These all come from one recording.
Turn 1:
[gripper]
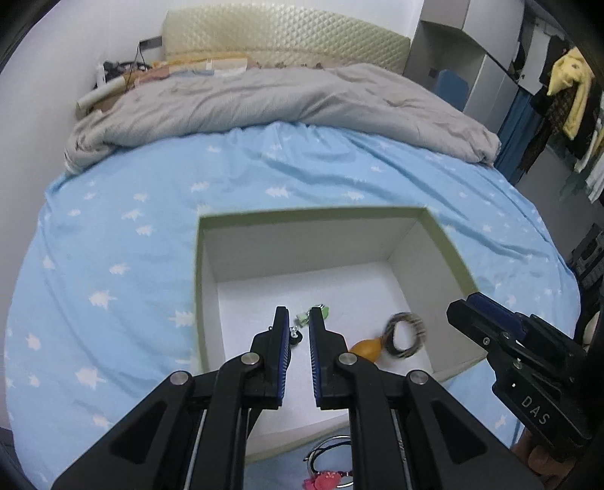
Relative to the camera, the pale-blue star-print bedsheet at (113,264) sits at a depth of 0.25 m.
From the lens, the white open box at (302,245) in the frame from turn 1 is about 0.24 m away.
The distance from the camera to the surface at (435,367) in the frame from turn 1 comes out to 0.22 m.
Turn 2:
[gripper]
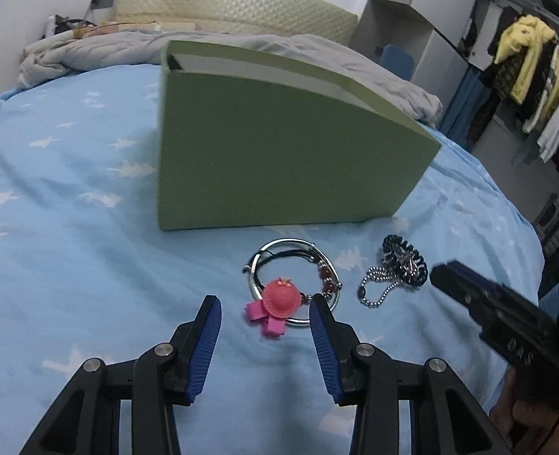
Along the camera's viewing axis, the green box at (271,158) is 0.15 m out.
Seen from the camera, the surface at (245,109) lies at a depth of 0.12 m.
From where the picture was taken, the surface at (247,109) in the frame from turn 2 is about 0.12 m away.
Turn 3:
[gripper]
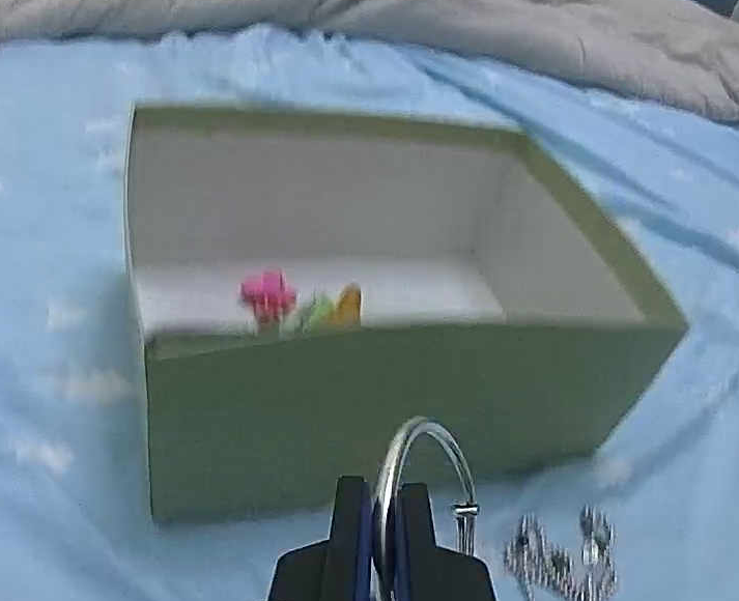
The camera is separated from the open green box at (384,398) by 0.24 m.
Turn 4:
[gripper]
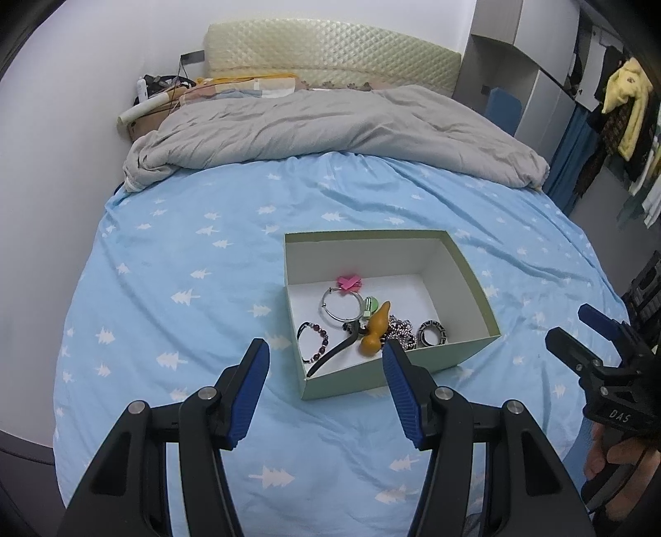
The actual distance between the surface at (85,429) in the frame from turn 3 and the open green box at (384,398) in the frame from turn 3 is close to 0.15 m.
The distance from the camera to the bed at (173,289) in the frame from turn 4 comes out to 0.36 m.
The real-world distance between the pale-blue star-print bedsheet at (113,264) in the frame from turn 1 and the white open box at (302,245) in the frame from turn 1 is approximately 0.26 m.
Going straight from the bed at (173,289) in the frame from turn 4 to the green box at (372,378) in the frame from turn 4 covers 0.33 m.
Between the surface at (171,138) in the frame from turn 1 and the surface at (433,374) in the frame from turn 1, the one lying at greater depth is the surface at (171,138) in the frame from turn 1.
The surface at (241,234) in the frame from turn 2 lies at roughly 0.19 m from the camera.
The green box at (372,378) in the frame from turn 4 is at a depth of 0.26 m.
